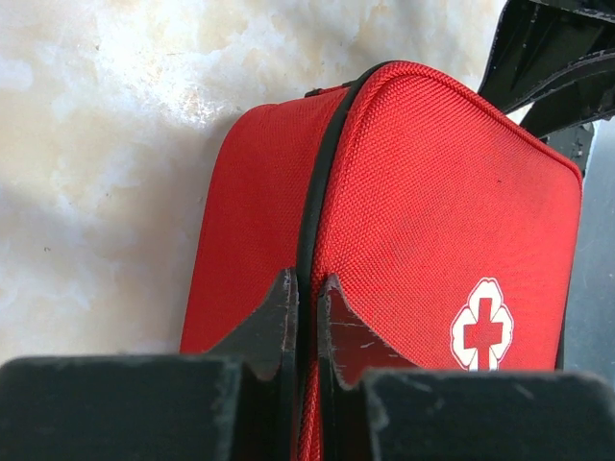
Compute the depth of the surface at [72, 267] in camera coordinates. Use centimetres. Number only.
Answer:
18.2
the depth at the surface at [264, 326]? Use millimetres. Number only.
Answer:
94
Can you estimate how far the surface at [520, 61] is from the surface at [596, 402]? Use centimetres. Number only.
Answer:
26.6
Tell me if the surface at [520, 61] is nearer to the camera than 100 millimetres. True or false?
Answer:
False.
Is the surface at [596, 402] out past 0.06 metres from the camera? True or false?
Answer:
False.
